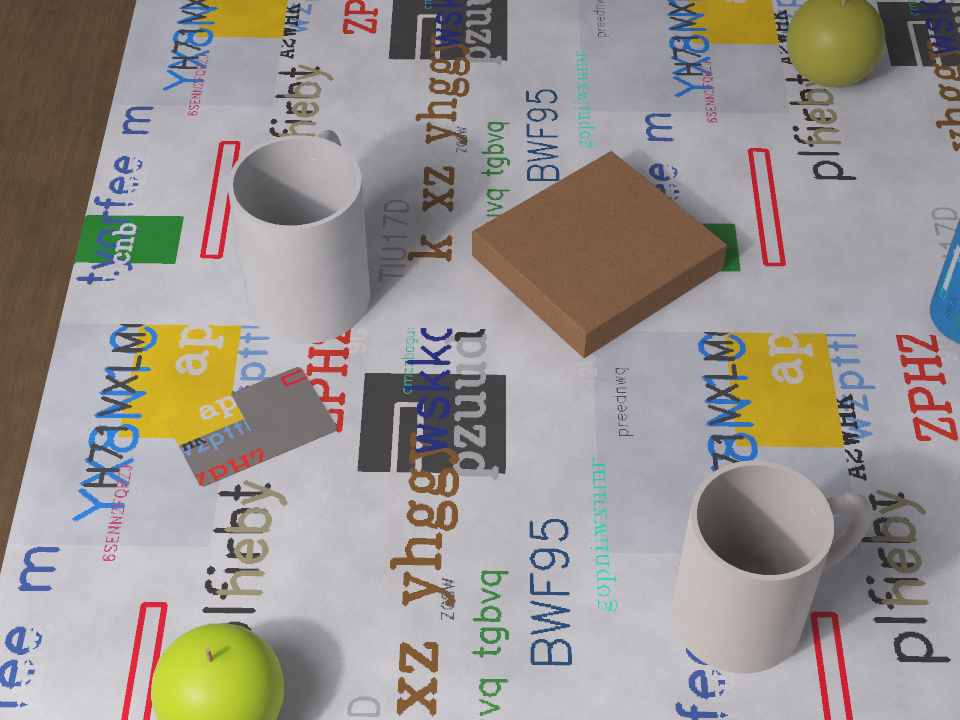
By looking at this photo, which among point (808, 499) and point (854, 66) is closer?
point (808, 499)

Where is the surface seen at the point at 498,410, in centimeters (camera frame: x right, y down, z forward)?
(1.1, 3.0, 92.7)

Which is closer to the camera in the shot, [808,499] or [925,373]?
[808,499]

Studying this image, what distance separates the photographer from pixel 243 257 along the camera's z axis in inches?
36.37

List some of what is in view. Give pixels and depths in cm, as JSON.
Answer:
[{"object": "box", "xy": [598, 252], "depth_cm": 97.4}]

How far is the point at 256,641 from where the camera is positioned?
774 mm

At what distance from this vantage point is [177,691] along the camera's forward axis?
29.59 inches

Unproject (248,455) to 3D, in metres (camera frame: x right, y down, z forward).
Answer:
(-0.133, 0.055, 0.904)

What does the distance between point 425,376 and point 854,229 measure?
301 mm

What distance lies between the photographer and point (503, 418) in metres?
0.923

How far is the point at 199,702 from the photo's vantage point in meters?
0.748

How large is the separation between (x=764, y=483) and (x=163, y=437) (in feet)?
1.138

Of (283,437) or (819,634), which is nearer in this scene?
(819,634)

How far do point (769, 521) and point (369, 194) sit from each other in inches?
14.40

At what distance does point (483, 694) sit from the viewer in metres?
0.811

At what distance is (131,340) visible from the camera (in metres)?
0.959

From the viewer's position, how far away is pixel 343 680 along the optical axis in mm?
816

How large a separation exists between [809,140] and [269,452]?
0.434 meters
